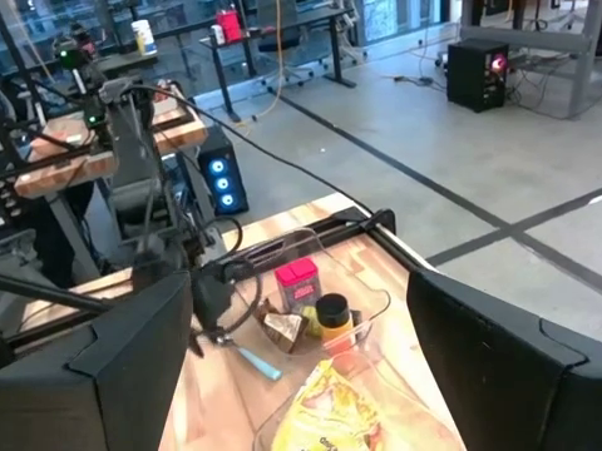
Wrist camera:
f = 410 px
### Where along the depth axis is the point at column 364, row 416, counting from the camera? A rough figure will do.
0.47 meters.

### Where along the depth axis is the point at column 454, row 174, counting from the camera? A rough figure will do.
2.74 meters.

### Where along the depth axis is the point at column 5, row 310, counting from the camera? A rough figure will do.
1.94 meters.

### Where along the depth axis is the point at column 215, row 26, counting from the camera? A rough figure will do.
3.74 meters.

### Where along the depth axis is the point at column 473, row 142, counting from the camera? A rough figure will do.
3.08 meters.

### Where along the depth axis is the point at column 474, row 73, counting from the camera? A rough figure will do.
3.42 meters.

